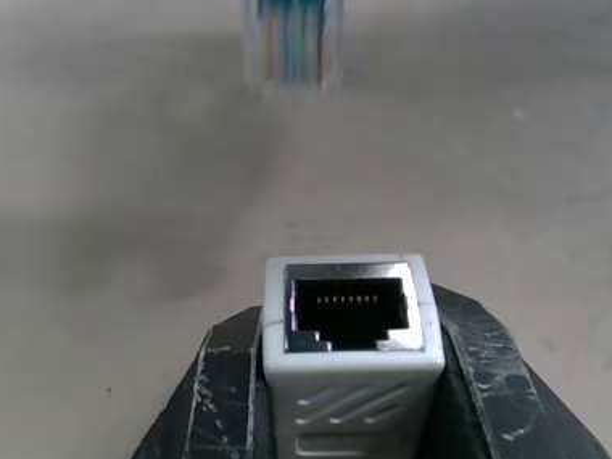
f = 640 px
**In this picture, how far from the camera is point [488, 277] (centimeters)? No need to be exact.**
12 centimeters

**Give the pixel coordinates of the white coupler.**
[345, 368]

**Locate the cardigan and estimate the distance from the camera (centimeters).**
No cardigan in view, so I can't say.

